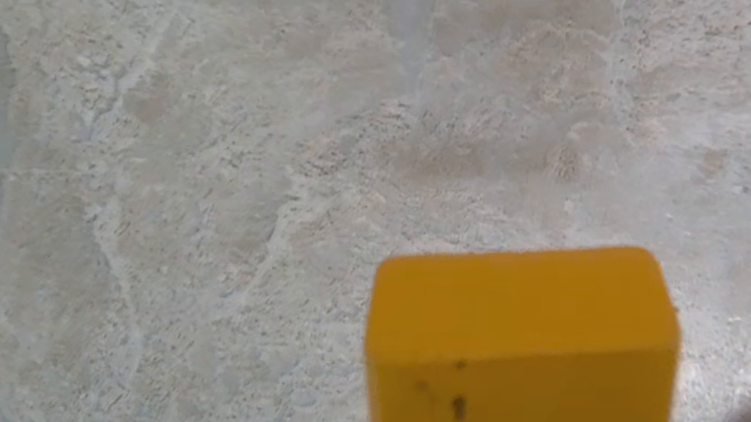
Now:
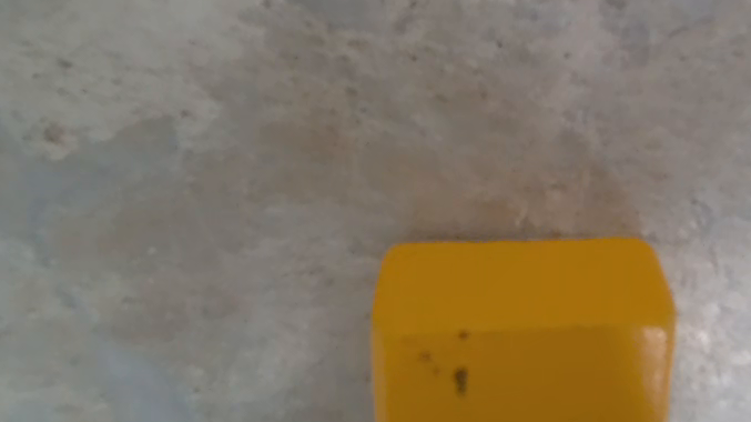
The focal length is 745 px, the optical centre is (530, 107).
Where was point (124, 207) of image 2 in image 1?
out of view
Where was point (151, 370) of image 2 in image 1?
out of view
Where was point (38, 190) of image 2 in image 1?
out of view
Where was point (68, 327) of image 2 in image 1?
out of view
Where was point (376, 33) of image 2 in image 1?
out of view
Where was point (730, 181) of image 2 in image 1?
out of view
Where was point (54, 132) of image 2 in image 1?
out of view
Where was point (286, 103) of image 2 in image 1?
out of view
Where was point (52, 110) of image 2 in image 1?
out of view
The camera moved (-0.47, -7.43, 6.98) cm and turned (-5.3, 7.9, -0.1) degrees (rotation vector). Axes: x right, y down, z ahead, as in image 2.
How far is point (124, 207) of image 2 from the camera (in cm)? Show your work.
Match in image 1: out of view, so can't triangulate
Depth ≈ 8.0 cm
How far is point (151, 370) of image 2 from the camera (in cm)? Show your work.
Match in image 1: out of view, so can't triangulate
Depth ≈ 8.8 cm
